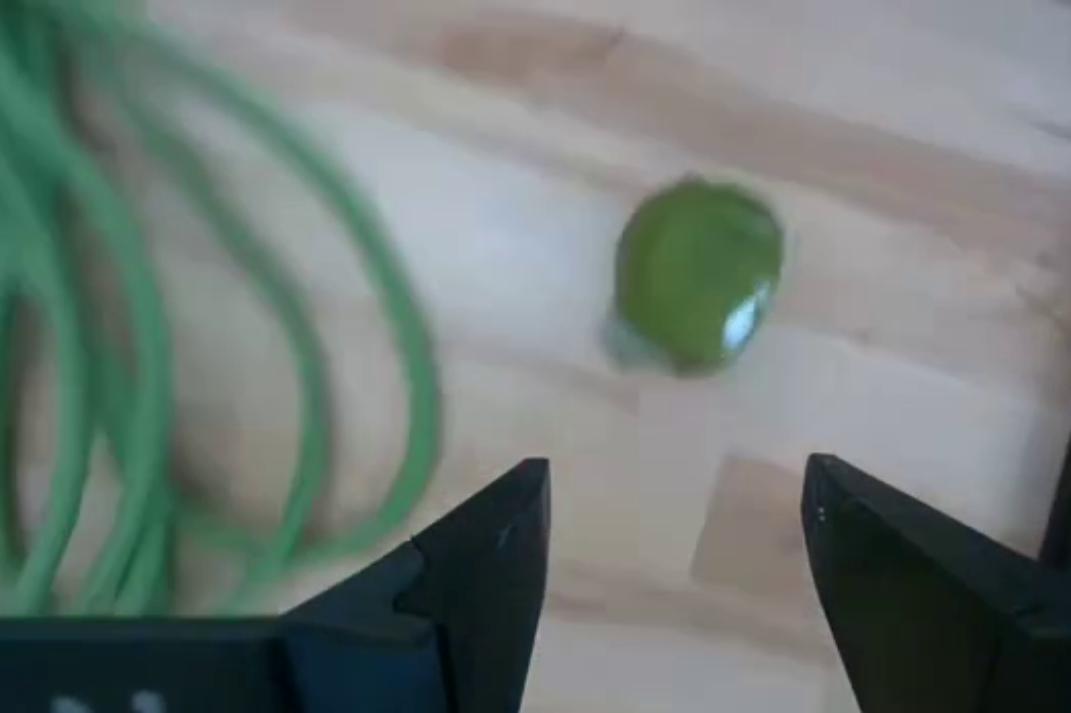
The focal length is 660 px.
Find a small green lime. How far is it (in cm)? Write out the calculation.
Location: (699, 275)
Edge pixels: (678, 372), (713, 181)
Size in pixels = sqrt((713 - 678)**2 + (372 - 181)**2) = 194 px
True size ~ 5.5 cm
Distance = focal length * true size / size in pixels = 660 * 5.5 / 194 = 18.7 cm
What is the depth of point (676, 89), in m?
0.21
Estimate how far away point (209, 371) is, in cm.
20.9
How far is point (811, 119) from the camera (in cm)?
21.3
